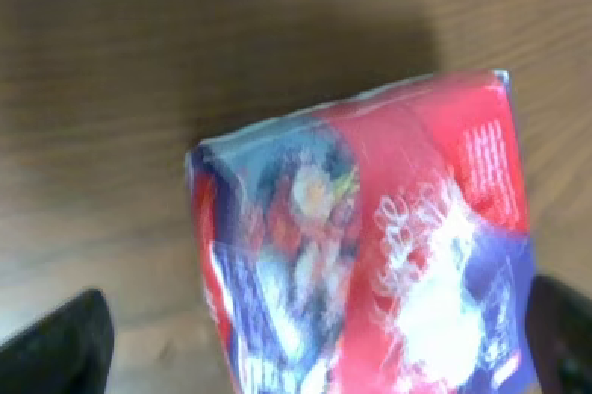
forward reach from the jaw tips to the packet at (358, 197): 6.4 centimetres.
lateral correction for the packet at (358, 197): Right.
